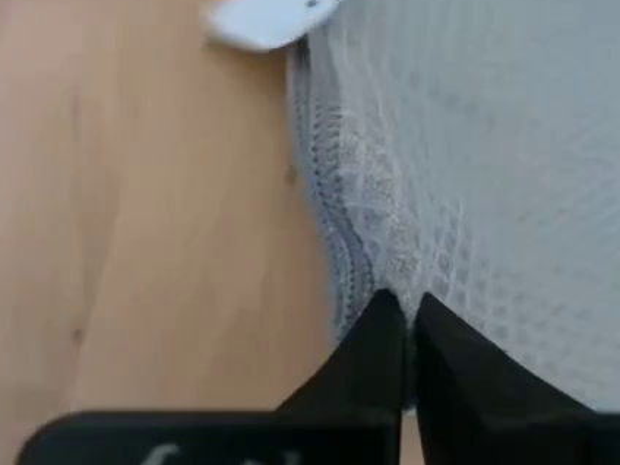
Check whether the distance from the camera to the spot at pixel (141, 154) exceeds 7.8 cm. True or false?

True.

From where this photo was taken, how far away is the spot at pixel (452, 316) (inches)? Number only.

3.4

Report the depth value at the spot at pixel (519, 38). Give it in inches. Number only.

6.3

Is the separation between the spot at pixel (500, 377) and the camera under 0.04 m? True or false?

False.

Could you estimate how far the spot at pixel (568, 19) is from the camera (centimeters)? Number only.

16.2

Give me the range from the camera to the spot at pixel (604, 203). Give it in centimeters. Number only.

15.3

